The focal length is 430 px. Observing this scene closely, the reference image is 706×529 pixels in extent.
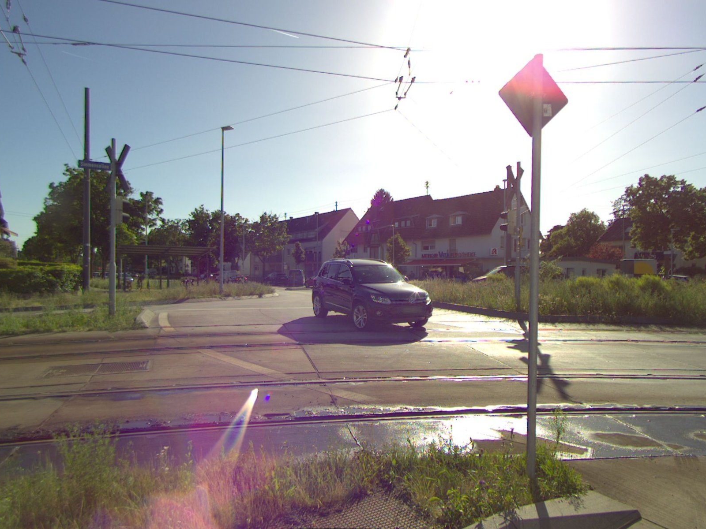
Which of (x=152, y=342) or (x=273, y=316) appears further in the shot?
(x=273, y=316)

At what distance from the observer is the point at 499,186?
50.8 m

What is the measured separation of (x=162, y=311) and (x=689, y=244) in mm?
61411

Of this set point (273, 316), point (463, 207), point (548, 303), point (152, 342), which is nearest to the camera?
point (152, 342)

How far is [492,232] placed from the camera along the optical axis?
154 ft

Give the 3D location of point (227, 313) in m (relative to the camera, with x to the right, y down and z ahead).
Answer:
(-3.65, 1.37, 12.52)

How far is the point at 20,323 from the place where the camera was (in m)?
10.2

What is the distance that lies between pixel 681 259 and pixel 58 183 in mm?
78555

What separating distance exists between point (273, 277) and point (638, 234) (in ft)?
131

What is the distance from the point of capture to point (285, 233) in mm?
66734

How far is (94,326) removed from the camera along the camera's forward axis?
989cm

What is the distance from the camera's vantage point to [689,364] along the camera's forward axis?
279 inches

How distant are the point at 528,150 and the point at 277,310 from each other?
36.7ft

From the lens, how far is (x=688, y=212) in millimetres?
43581

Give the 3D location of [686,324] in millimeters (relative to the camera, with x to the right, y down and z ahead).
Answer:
(8517, 1481, 11456)

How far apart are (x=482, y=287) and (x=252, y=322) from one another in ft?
25.4

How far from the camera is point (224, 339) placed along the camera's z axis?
8.53m

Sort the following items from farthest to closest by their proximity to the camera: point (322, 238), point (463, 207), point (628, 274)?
point (322, 238) → point (463, 207) → point (628, 274)

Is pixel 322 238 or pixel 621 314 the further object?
pixel 322 238

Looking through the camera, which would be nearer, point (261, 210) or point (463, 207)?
point (463, 207)

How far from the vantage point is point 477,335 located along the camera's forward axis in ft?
31.3

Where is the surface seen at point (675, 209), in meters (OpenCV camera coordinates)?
(29.89, -4.92, 41.59)

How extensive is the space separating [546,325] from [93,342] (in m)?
10.2
